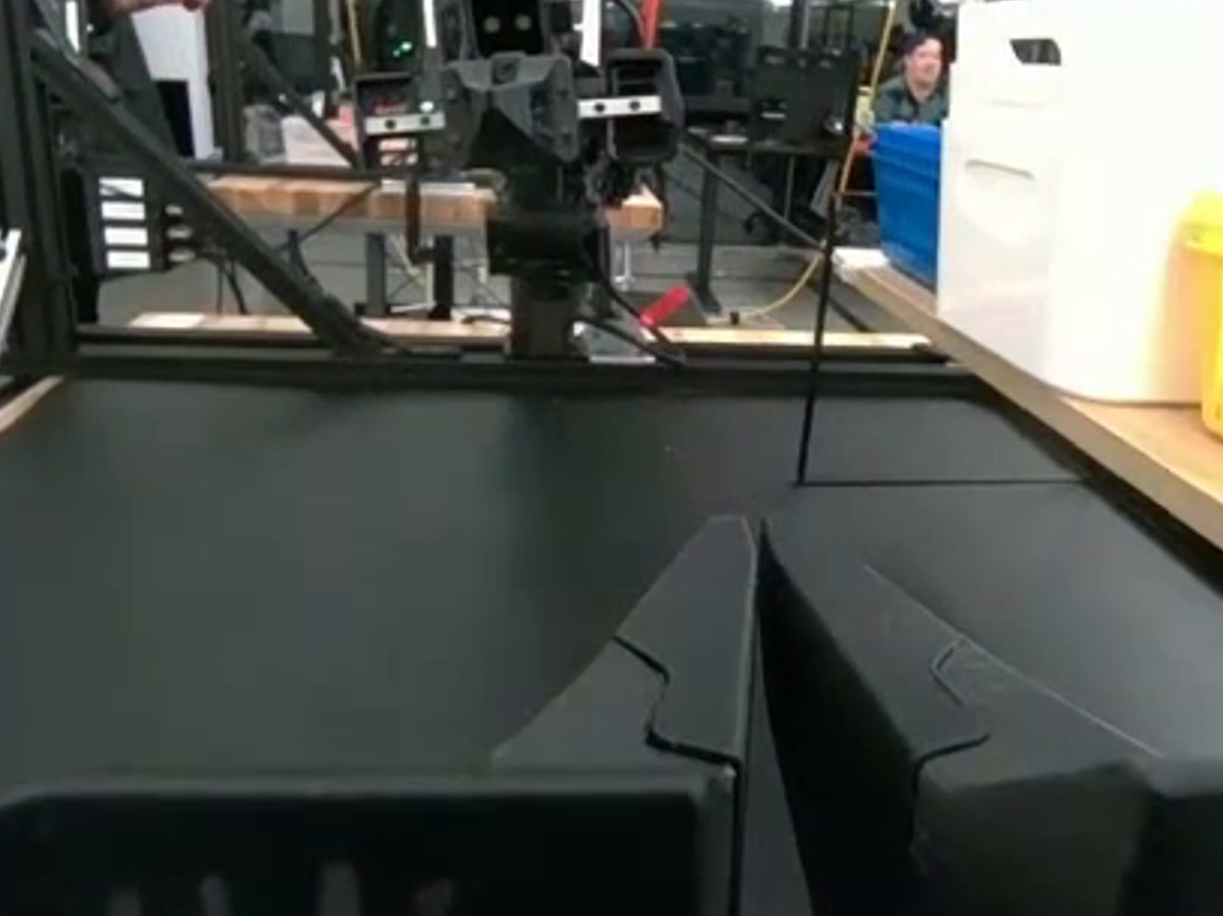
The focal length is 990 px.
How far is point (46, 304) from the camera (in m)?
0.718
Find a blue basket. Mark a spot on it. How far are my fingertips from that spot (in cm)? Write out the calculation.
Where the fingertips would meet: pixel (780, 573), depth ~ 10.9 cm
Blue basket: pixel (905, 148), depth ~ 47.4 cm
Ahead = object depth - fingertip depth = 47.4 - 10.9 = 36.5 cm
Right of the fingertips ~ 9.6 cm
Down from the fingertips ~ -14.3 cm
Distance = sqrt(ahead**2 + right**2 + down**2) = sqrt(36.5**2 + 9.6**2 + (-14.3)**2) = 40.4 cm
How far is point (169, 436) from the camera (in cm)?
63.6
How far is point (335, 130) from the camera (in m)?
2.002
